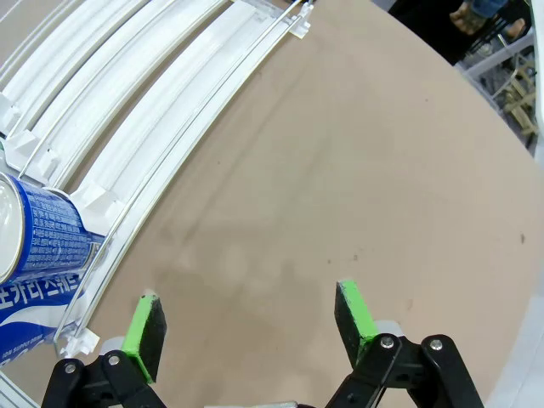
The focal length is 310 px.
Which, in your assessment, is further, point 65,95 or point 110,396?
point 65,95

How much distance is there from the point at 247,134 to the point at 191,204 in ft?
0.259

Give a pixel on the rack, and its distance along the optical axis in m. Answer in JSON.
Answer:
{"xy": [128, 127], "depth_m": 0.236}

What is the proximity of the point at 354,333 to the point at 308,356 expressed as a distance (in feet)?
0.544

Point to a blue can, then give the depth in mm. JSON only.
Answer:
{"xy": [35, 246], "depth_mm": 101}

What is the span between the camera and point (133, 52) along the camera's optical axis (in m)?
0.245

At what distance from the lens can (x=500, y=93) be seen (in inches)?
57.98

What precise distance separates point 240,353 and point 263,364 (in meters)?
0.023

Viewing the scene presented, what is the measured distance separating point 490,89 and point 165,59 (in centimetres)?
198.7

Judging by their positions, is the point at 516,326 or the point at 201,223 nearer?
the point at 201,223

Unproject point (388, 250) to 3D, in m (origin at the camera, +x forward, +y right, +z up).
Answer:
(0.282, 0.113, -0.039)

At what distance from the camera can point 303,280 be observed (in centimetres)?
25.9

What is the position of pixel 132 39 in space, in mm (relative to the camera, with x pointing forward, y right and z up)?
(247, -137, 166)

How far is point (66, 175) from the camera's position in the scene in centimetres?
21.6

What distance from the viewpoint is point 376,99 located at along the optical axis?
0.307 meters

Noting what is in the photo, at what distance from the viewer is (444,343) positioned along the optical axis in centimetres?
8.6

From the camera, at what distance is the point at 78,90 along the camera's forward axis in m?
0.229

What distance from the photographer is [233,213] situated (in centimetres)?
25.5

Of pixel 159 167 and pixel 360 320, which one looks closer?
pixel 360 320
